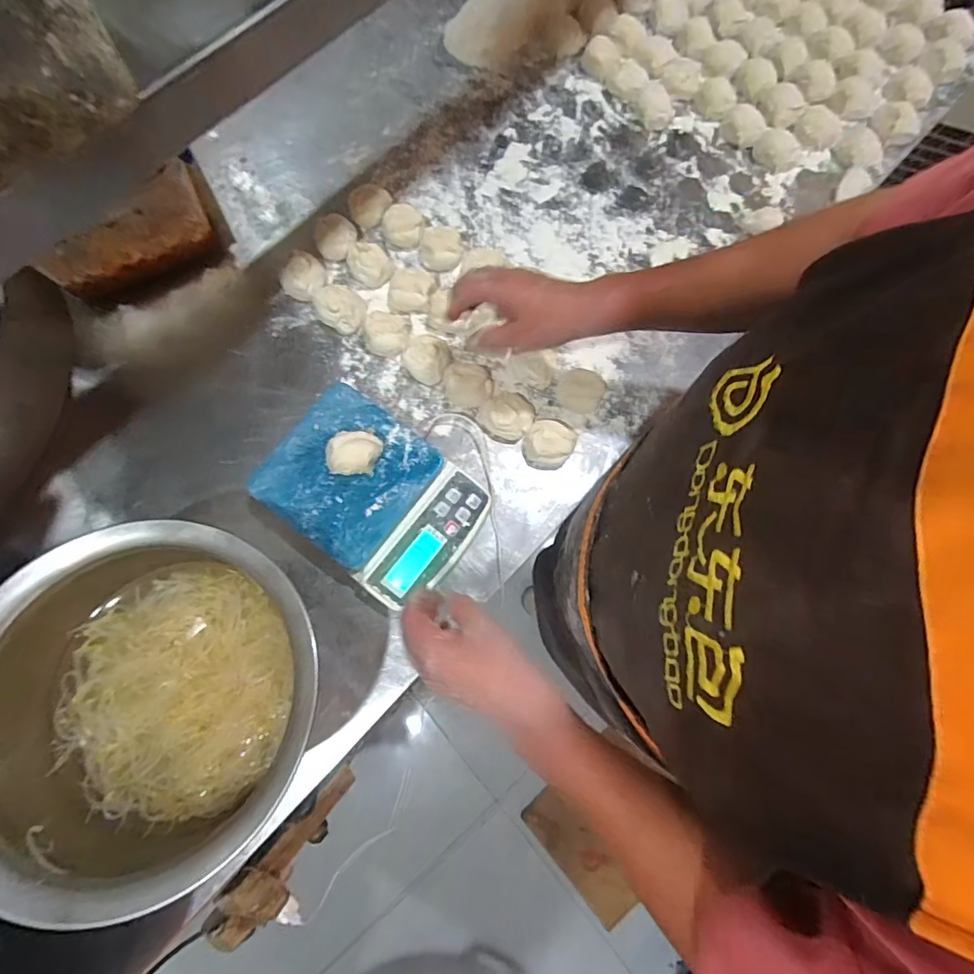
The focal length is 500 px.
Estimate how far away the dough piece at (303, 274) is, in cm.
61.5
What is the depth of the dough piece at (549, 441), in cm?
56.7
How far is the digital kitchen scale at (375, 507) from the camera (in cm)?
53.9
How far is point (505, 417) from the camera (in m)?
0.559
